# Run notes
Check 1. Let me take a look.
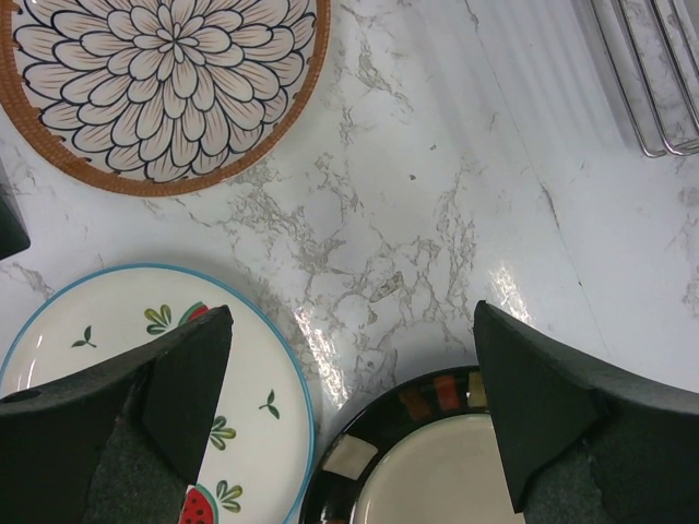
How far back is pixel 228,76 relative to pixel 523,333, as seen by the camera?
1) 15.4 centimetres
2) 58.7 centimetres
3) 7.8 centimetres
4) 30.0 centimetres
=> 1
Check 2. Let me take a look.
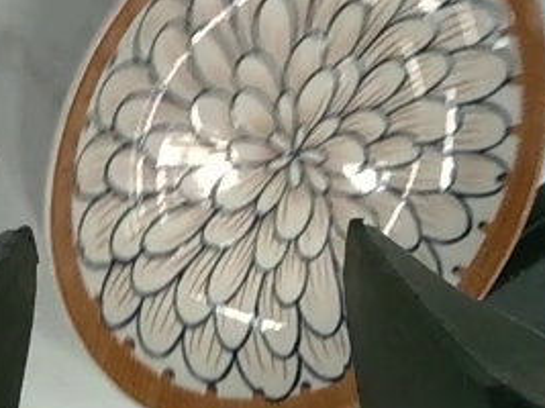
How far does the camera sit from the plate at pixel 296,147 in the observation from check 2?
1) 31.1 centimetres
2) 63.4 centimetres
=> 1
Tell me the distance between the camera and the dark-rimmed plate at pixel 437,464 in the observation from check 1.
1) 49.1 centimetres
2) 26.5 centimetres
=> 2
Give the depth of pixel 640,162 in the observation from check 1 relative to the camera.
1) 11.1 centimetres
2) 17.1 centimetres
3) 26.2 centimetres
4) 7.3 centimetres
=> 3
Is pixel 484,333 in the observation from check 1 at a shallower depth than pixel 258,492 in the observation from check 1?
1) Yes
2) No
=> 1
